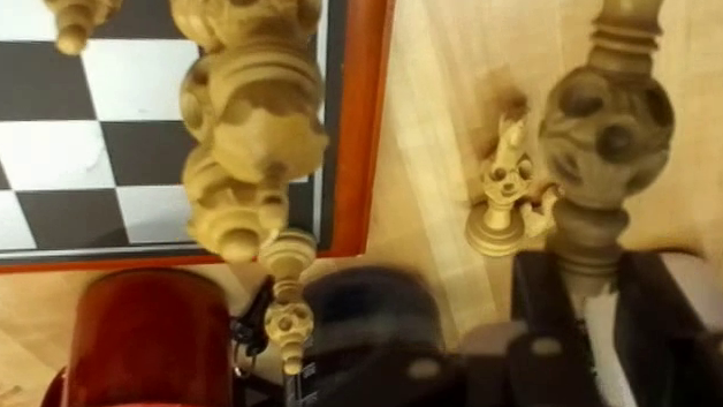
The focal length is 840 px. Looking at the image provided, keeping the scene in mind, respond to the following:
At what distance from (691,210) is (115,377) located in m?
0.313

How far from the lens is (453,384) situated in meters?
0.114

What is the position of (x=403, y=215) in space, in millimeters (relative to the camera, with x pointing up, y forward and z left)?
(-6, 432, -22)

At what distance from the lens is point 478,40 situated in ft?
1.128

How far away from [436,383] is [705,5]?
284 millimetres

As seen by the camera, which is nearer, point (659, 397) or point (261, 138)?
point (659, 397)

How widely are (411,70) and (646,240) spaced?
20.7 cm

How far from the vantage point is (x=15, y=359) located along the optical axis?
504 mm

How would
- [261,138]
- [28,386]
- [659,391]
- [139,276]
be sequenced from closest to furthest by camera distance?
[659,391] < [261,138] < [139,276] < [28,386]

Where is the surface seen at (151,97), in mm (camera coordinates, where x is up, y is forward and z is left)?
(40, 325, 78)

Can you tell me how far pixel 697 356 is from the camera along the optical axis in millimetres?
120

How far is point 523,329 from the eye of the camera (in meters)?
0.140

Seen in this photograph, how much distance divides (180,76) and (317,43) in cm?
5.3

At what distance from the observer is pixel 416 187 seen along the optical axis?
0.415 metres

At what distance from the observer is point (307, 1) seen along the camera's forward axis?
0.225 m

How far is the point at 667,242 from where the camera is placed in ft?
1.588

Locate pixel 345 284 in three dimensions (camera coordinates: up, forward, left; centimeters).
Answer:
(-4.4, 45.9, 0.8)

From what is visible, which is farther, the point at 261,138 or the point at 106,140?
the point at 106,140

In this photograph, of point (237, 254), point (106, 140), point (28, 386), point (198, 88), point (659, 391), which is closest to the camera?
point (659, 391)

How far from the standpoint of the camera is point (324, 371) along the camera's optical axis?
0.430 metres

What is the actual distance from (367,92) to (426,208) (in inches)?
4.19

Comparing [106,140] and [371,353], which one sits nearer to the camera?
[106,140]

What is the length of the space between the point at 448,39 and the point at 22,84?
16.0 centimetres
